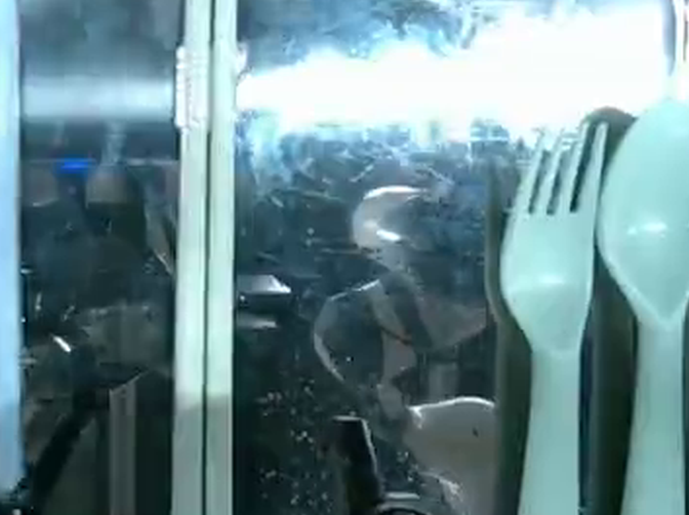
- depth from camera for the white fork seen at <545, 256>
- That's 18.8 centimetres.
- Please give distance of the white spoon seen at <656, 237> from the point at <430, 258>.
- Around 5.5 centimetres, point to point.
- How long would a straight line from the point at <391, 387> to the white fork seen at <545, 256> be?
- Around 4.9 centimetres, point to point.
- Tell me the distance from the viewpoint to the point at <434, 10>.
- I'd say 18.3 centimetres.
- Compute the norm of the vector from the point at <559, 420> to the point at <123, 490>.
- Looks like 10.5 centimetres.
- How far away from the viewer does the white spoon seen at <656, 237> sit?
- The white spoon seen at <656, 237> sits about 19.6 centimetres away.
